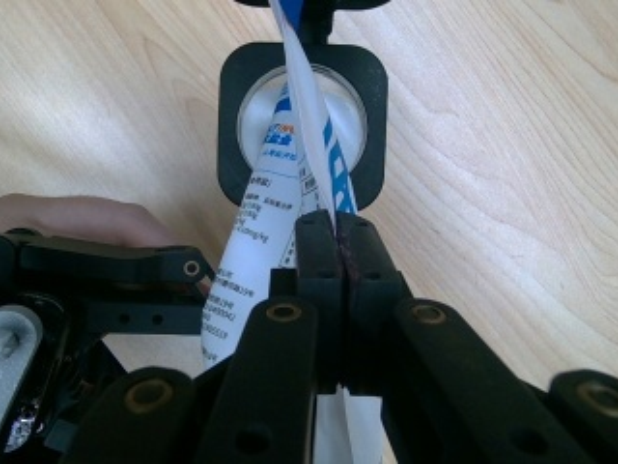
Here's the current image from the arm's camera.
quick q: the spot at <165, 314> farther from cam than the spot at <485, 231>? nope
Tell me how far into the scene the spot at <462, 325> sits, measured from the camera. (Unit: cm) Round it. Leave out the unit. 7
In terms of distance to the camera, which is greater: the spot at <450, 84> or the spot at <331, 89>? spot at <450, 84>
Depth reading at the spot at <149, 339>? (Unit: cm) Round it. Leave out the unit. 27
